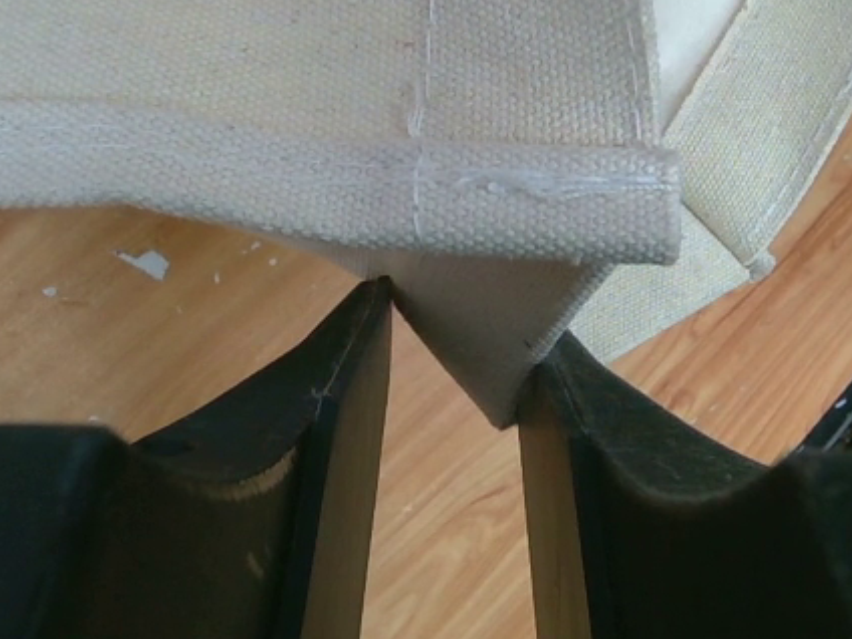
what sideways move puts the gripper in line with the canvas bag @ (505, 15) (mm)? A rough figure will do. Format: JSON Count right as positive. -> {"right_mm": 7}
